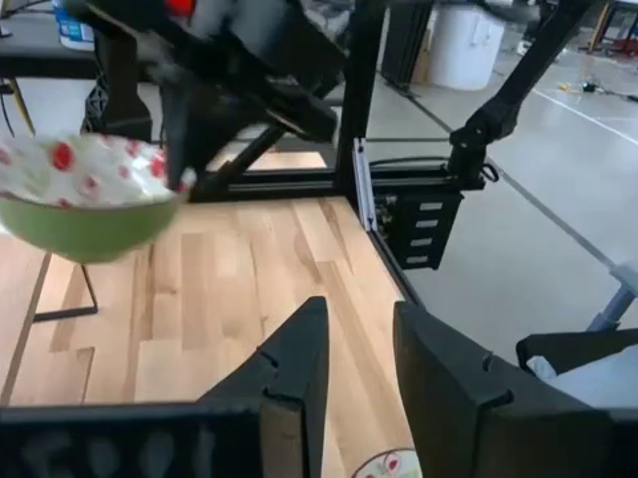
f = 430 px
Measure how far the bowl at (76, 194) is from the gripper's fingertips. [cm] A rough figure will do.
26 cm
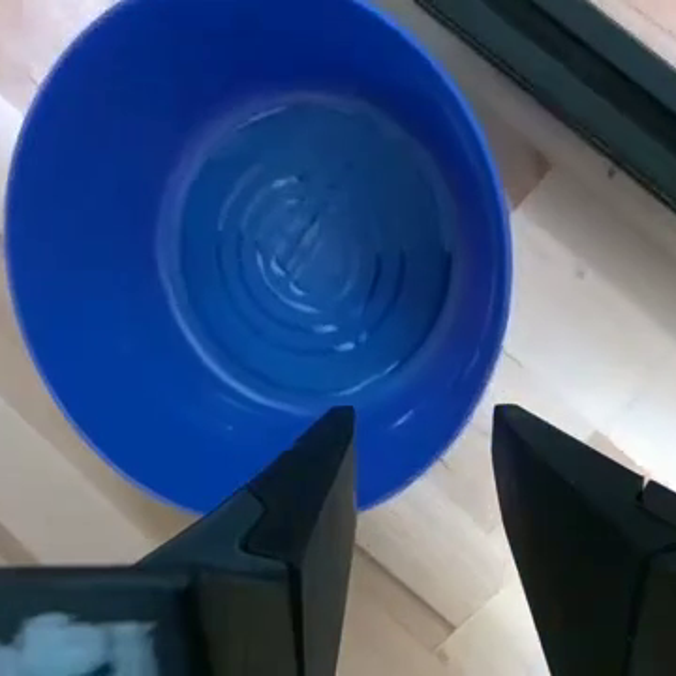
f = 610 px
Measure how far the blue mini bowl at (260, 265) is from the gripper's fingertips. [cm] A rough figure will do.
9 cm
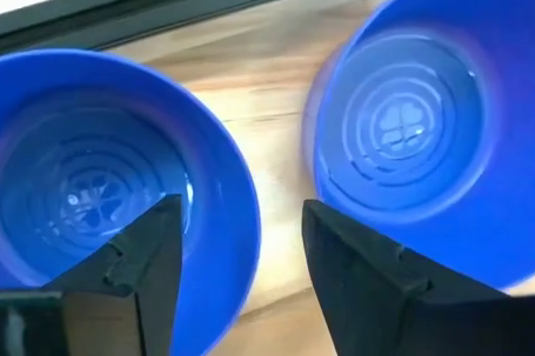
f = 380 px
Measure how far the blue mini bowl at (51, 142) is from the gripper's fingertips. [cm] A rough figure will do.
9 cm
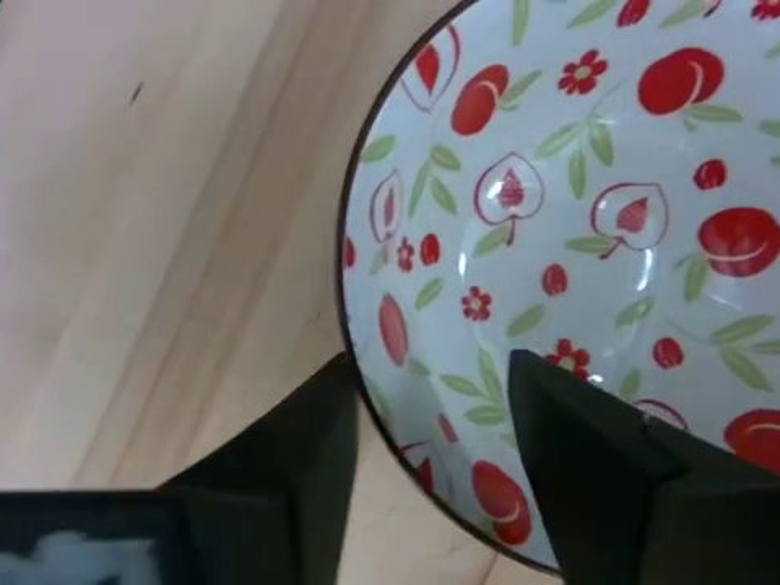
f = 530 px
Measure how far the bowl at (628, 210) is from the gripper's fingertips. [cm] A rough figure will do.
8 cm
